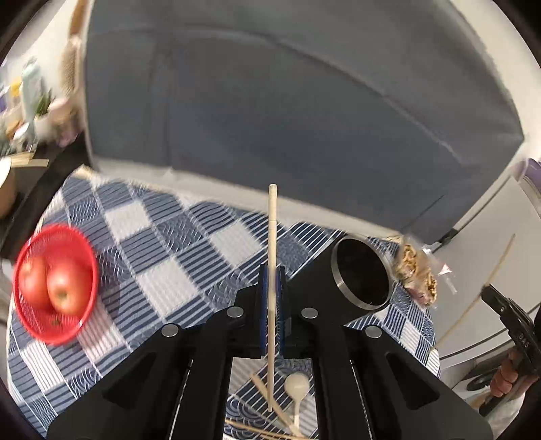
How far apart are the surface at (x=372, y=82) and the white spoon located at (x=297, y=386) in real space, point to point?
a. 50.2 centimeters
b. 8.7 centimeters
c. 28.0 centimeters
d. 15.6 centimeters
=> a
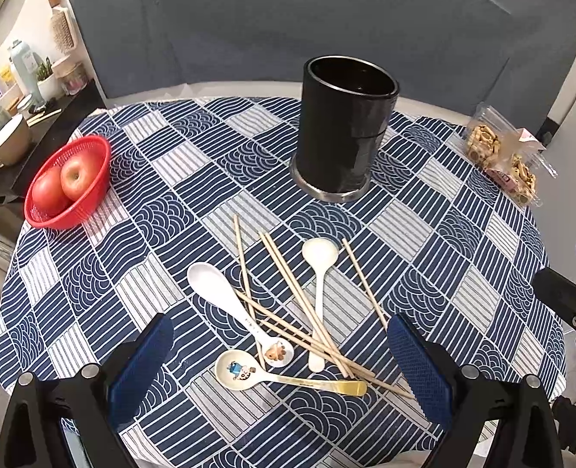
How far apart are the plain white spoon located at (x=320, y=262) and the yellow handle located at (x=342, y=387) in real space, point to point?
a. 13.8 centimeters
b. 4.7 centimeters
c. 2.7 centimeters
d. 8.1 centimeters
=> a
